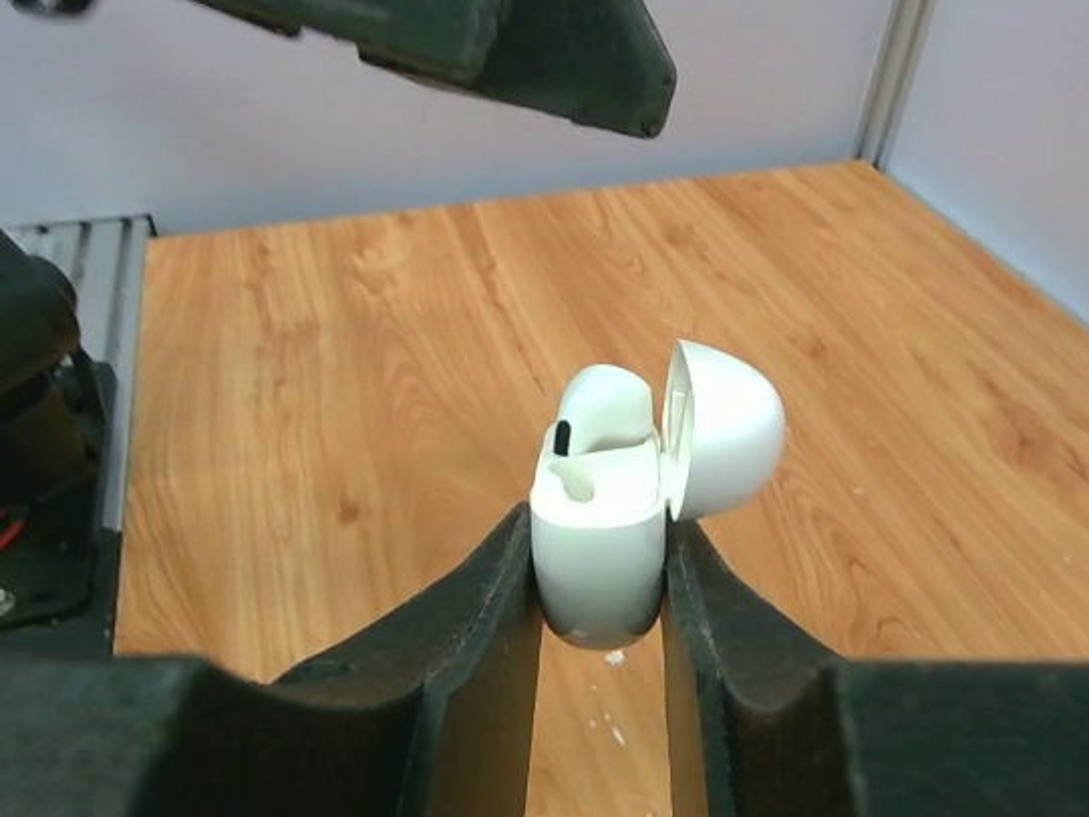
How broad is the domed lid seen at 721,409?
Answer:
Looks like 1.9 centimetres.
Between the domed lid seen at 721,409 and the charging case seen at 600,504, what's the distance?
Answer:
Around 2.2 centimetres, point to point.
